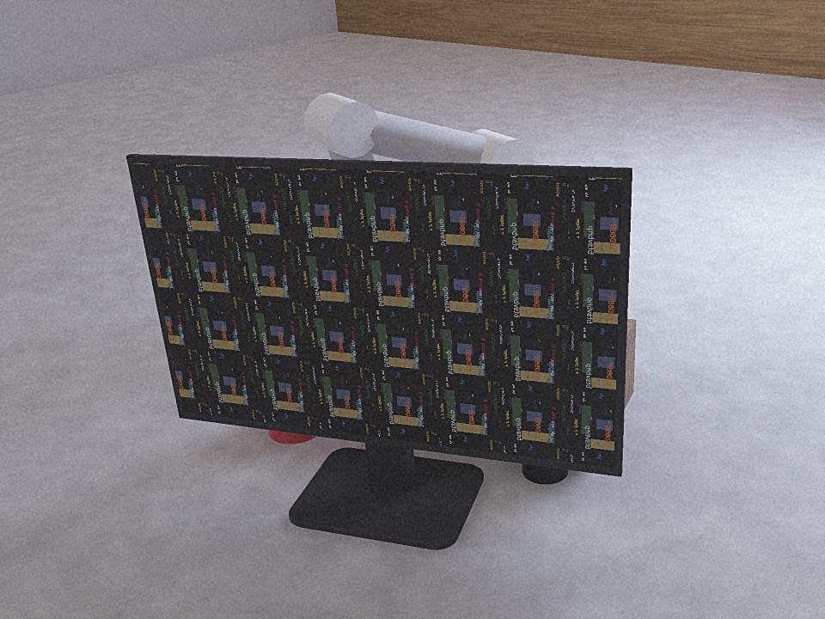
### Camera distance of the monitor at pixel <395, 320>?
From the viewpoint of this photo, the monitor at pixel <395, 320> is 1.06 m away.

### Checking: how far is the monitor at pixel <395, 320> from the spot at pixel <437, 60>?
The real-world distance between the monitor at pixel <395, 320> and the spot at pixel <437, 60> is approximately 3.20 m.

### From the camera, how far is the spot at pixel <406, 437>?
The spot at pixel <406, 437> lies at roughly 1.12 m from the camera.

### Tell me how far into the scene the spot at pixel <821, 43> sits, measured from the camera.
The spot at pixel <821, 43> is at a depth of 3.16 m.

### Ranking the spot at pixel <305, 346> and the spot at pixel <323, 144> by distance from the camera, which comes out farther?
As for the spot at pixel <305, 346> and the spot at pixel <323, 144>, the farther away is the spot at pixel <323, 144>.

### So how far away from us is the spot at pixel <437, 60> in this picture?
Measured from the camera, the spot at pixel <437, 60> is 4.05 m away.

